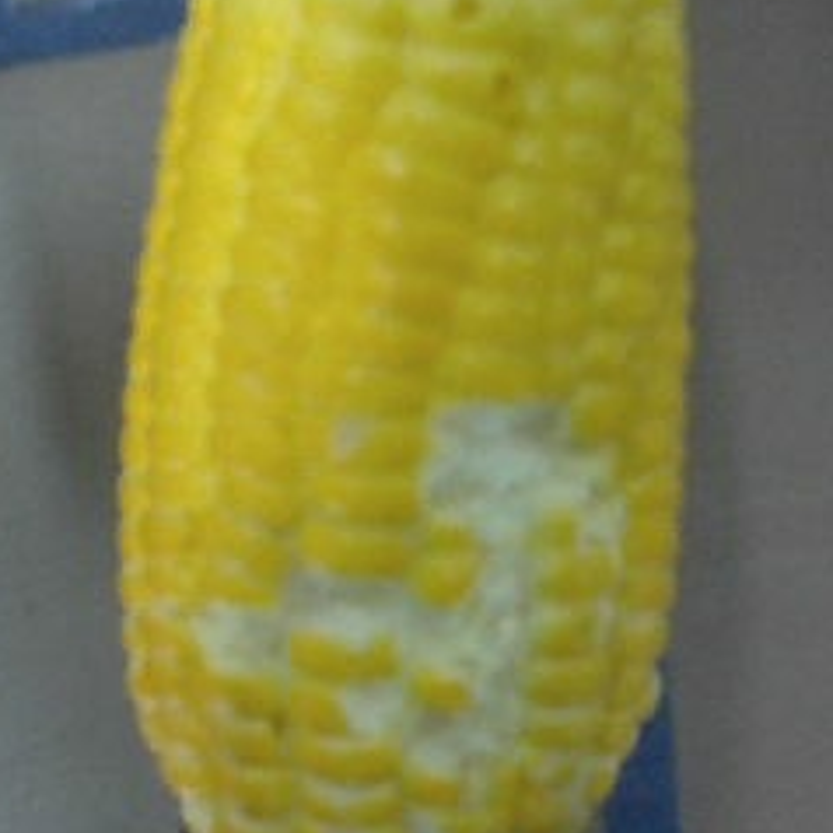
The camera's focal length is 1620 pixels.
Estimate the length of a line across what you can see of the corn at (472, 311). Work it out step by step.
Actual span ≈ 4.5 cm
Opposite edges: (138, 294), (683, 322)
Span in pixels = √((683 − 138)² + (322 − 294)²) = 546 px
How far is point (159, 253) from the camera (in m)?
0.14
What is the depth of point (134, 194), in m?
0.21
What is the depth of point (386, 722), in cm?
12.7
